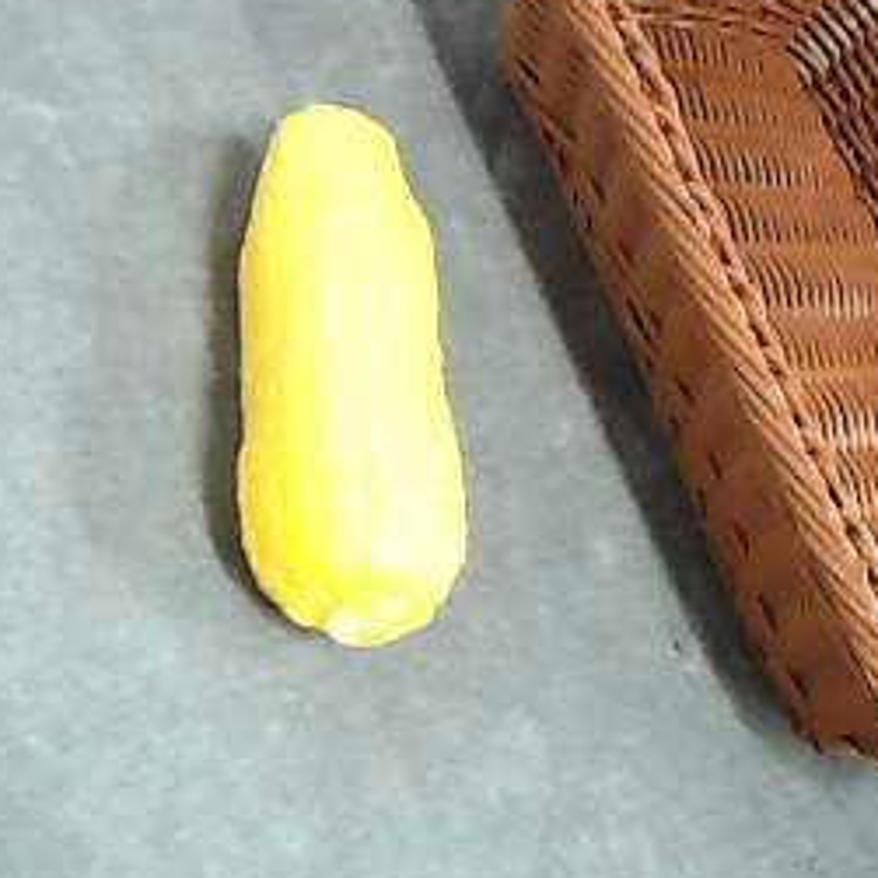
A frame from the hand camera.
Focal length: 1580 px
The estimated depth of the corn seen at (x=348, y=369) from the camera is 0.327m.
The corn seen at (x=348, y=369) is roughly 0.043m across.
